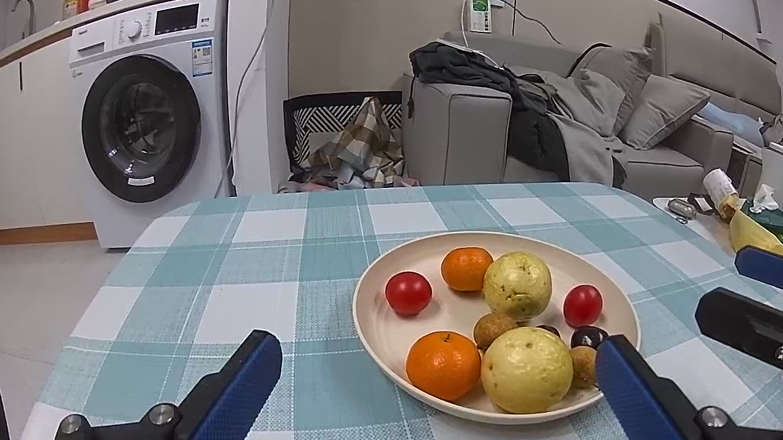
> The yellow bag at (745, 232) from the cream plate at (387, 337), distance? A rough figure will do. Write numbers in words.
Six hundred eighty-one millimetres.
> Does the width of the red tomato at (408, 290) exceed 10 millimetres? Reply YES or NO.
YES.
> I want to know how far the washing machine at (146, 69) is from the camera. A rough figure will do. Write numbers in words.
Seven hundred ninety-eight millimetres.
